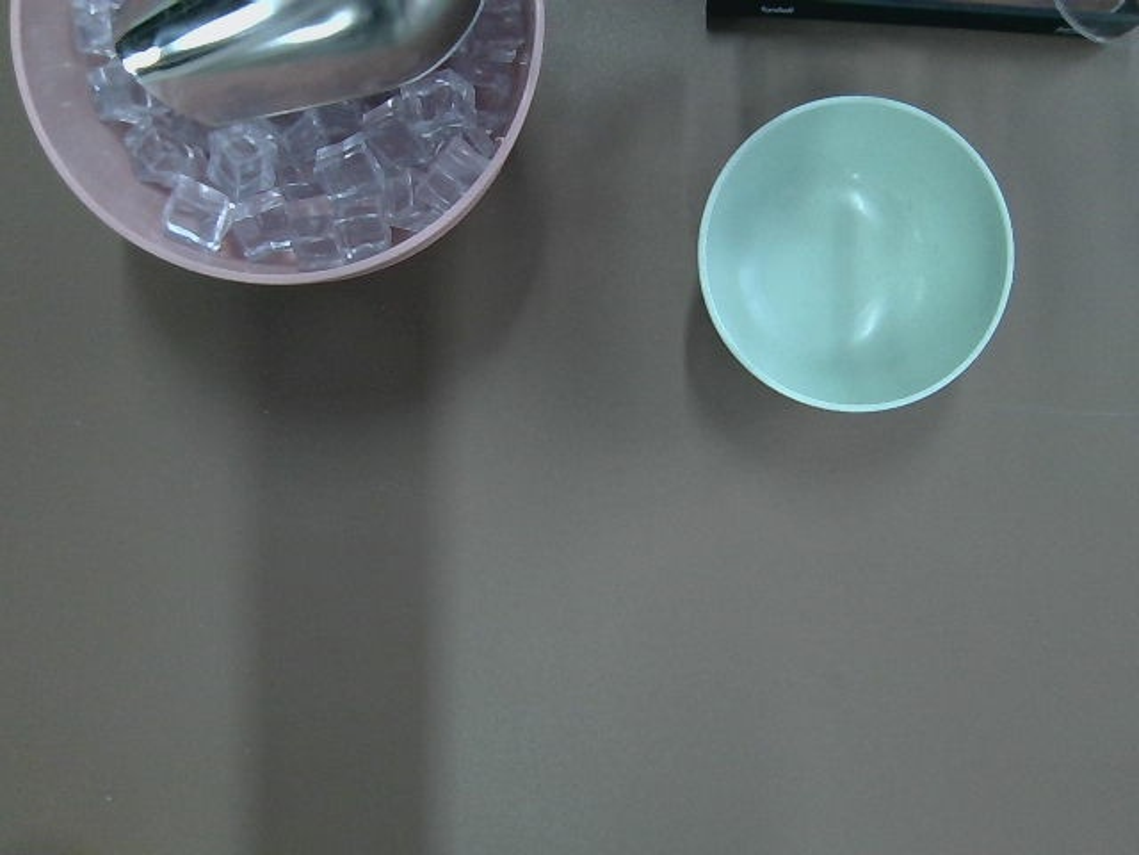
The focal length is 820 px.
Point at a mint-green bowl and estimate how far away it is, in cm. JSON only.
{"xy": [856, 230], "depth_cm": 40.3}
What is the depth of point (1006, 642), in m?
0.409
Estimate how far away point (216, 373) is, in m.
0.402
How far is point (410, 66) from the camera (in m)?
0.316
